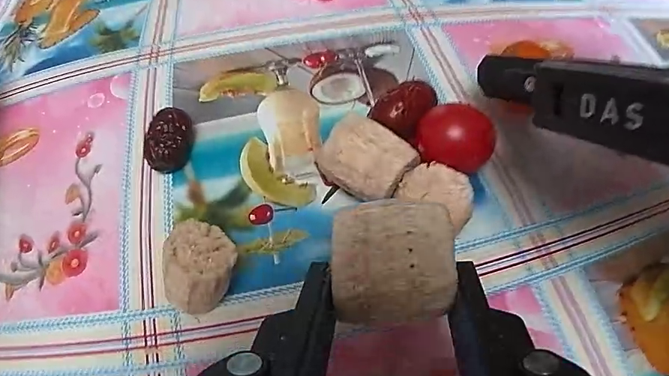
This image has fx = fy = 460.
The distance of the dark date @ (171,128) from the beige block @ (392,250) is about 4 inches.
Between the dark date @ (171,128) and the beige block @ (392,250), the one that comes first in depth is the beige block.
